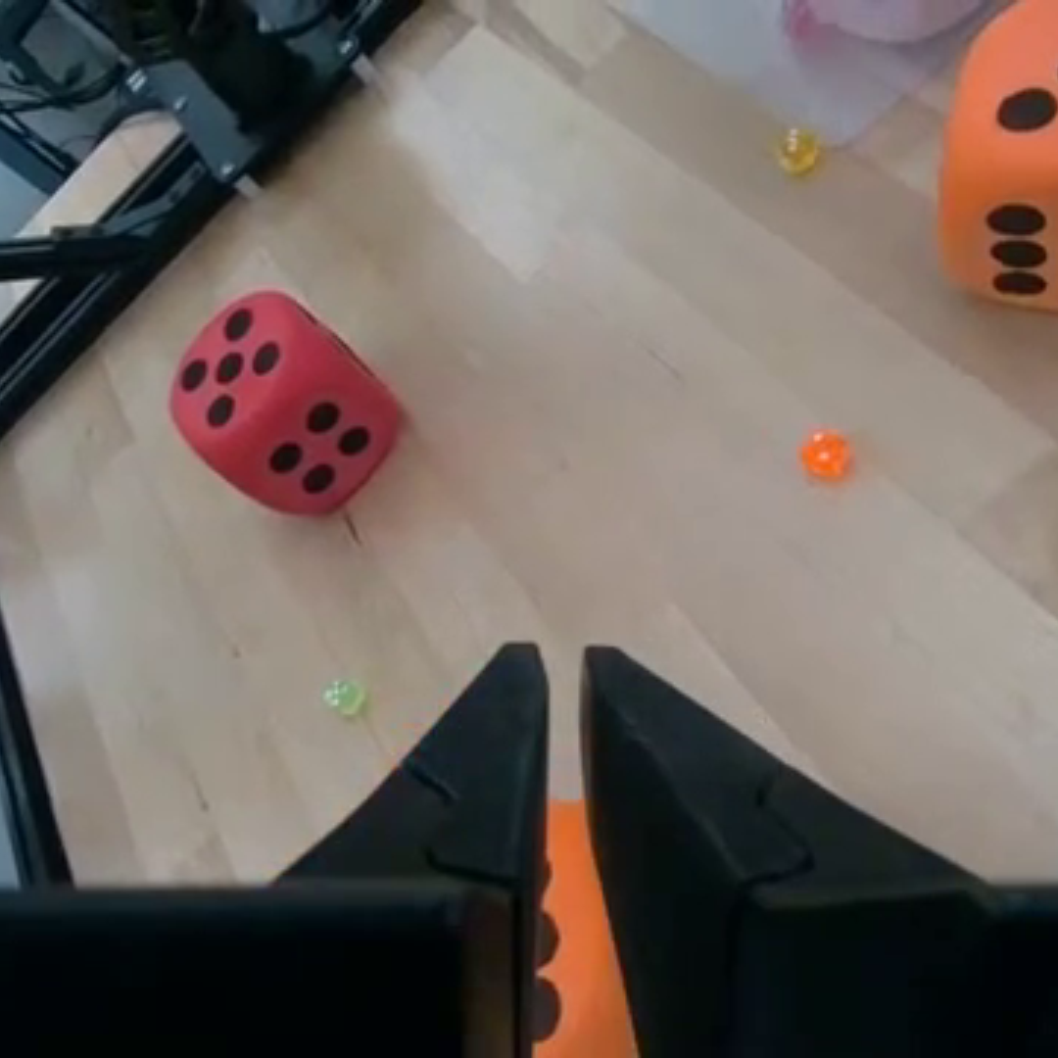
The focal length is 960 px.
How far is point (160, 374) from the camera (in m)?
0.610
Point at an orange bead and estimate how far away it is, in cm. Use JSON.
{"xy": [827, 451], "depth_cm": 36.4}
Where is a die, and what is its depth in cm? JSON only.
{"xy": [286, 412], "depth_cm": 43.2}
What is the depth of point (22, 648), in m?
0.578
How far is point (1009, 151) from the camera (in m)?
0.295
